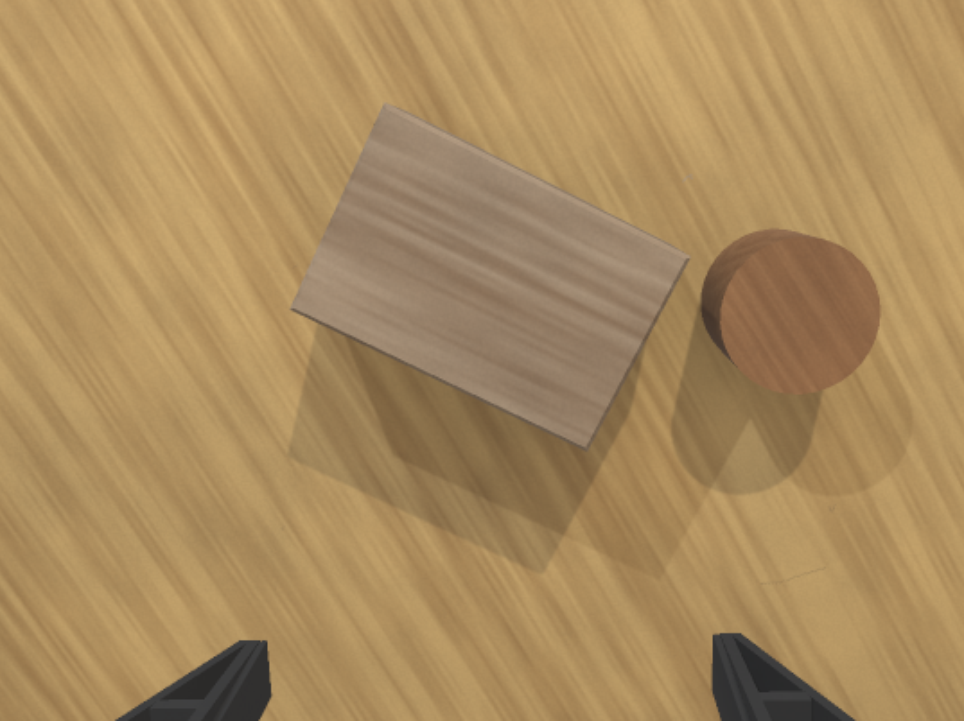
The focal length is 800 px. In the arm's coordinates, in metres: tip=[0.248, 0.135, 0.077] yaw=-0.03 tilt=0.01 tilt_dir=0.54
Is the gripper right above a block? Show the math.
Block: at (487, 278)
Going straight down, the gripper lands at: (510, 462)
Gap right in the image ≈ -0.003 m
Gap up in the image ≈ 0.055 m
Image right, in the arm's axes = (cos(yaw), sin(yaw)) = (cos(-0.03), sin(-0.03)) = (1.000, -0.030)
Image up, in the arm's axes = (-sin(yaw), cos(yaw)) = (0.030, 1.000)
Move = gap right × image right + gap up × image up = -0.003 × (1.000, -0.030) + 0.055 × (0.030, 1.000) = (-0.001, 0.055) m
Target = tip + move = (0.248, 0.135) + (-0.001, 0.055) = (0.247, 0.190) m
Distance to move = √((-0.001)² + 0.055²) = 0.055 m
Lined up (within 0.02 m)? 0.055 ≥ 0.02, so no
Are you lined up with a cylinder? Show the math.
Cylinder: at (790, 309)
Going straight down, the gripper lands at: (510, 462)
Gap right in the image ≈ 0.069 m
Gap up in the image ≈ 0.046 m
Image right, in the arm's axes = (cos(yaw), sin(yaw)) = (cos(-0.03), sin(-0.03)) = (1.000, -0.030)
Image up, in the arm's axes = (-sin(yaw), cos(yaw)) = (0.030, 1.000)
Move = gap right × image right + gap up × image up = 0.069 × (1.000, -0.030) + 0.046 × (0.030, 1.000) = (0.070, 0.044) m
Target = tip + move = (0.248, 0.135) + (0.070, 0.044) = (0.318, 0.179) m
Distance to move = √(0.070² + 0.044²) = 0.083 m
Lined up (within 0.02 m)? 0.083 ≥ 0.02, so no
